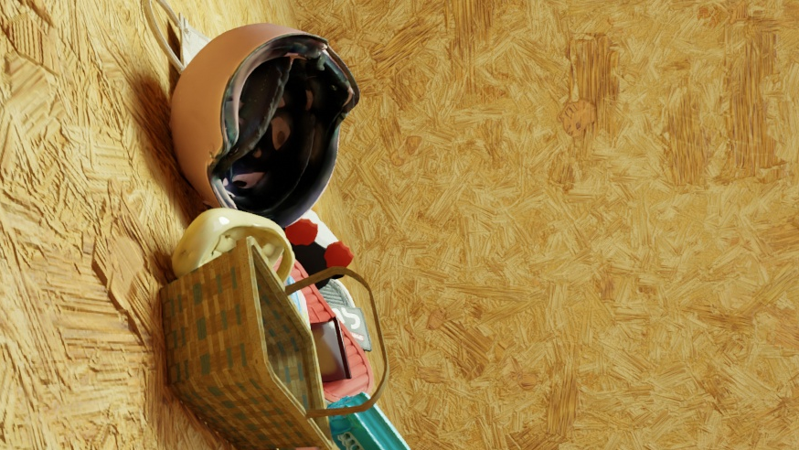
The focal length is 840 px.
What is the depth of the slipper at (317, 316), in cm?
121.6
